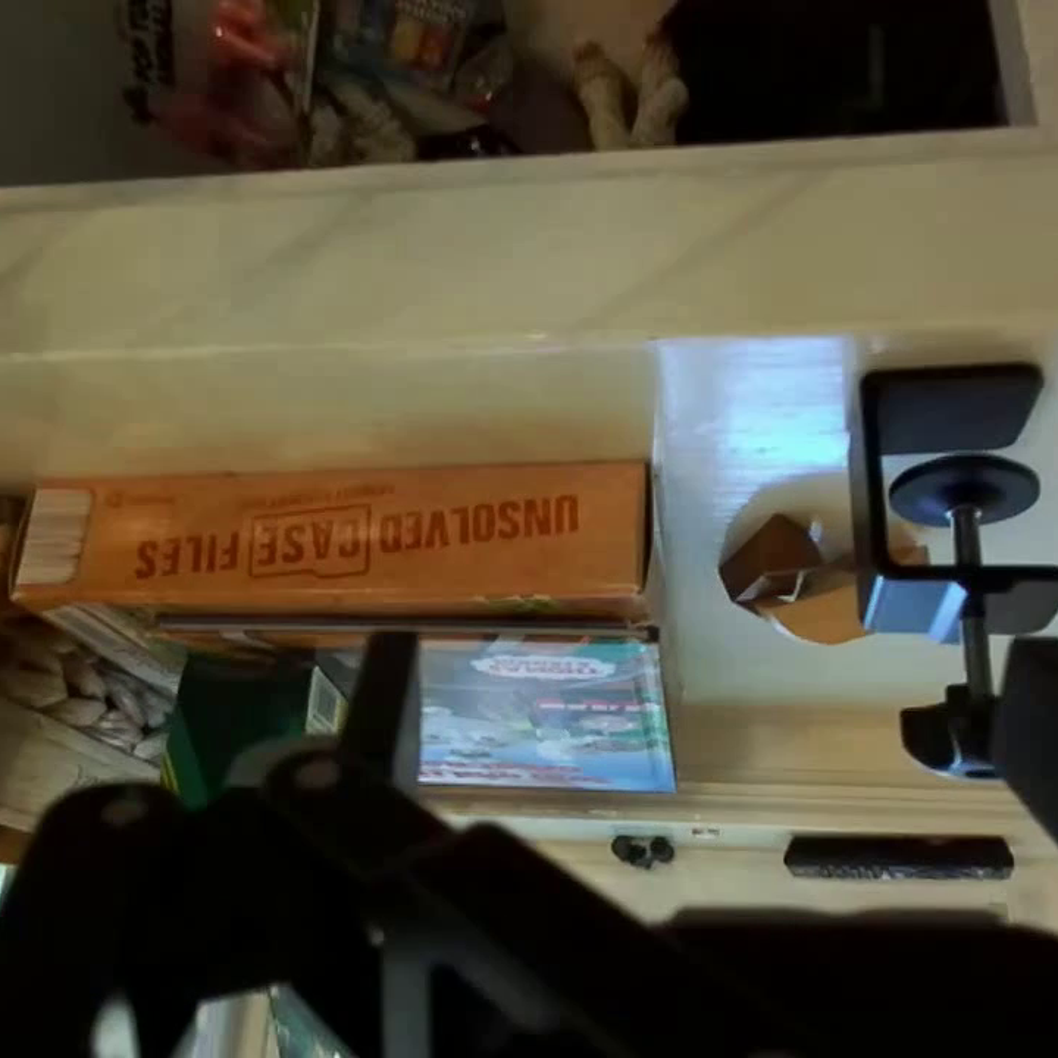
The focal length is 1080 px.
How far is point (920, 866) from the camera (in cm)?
62.9
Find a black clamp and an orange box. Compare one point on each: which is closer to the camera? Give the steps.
Black clamp: at (944, 412), depth ≈ 33.2 cm
Orange box: at (356, 544), depth ≈ 40.3 cm
Depths: 33.2 < 40.3
Closer to the camera: black clamp
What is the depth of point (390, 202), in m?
0.363
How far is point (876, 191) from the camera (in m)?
0.336
